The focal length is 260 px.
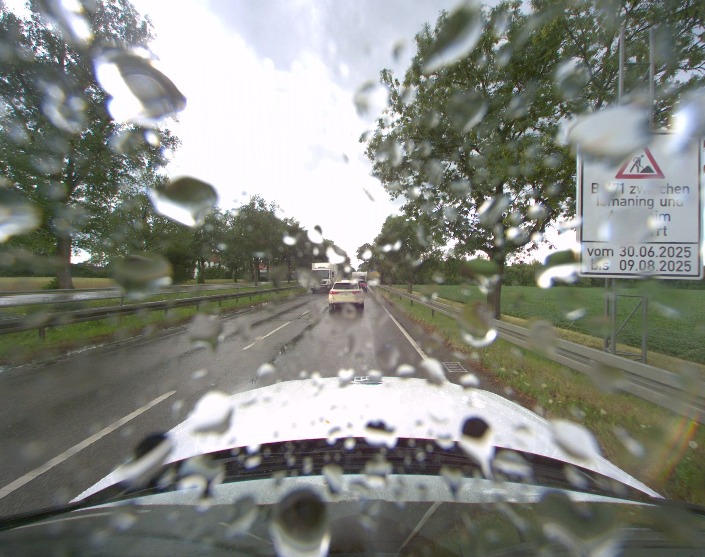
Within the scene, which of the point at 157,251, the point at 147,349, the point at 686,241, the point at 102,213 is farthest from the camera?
the point at 157,251

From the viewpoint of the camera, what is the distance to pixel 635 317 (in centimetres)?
1908

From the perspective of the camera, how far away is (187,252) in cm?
3788

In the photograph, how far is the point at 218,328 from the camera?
8.28 m

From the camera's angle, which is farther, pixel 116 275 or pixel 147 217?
pixel 116 275

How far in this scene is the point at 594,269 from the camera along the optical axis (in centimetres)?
453

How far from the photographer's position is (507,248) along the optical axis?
10.0m

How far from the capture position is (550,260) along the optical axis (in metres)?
4.81

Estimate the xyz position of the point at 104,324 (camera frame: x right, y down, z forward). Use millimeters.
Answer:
(-7983, 1464, 8319)

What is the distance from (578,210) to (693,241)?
1.95 m

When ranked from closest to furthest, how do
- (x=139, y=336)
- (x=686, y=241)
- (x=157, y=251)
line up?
(x=686, y=241), (x=139, y=336), (x=157, y=251)

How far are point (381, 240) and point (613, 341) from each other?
831 inches

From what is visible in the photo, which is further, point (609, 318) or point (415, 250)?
point (415, 250)

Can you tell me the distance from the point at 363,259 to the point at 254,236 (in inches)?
1386

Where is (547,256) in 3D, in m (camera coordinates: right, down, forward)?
(3.49, -0.37, 4.85)

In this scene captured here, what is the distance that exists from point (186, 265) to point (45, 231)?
54.3 ft

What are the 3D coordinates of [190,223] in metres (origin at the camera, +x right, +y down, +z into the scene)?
(-21.81, -6.93, 34.54)

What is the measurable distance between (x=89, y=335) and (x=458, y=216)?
13.8 m

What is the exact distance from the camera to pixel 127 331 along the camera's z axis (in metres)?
7.76

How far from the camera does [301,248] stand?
167 ft

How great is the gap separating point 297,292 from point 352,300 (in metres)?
17.5

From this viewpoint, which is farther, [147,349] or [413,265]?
[413,265]

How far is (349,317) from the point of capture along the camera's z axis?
10616 millimetres
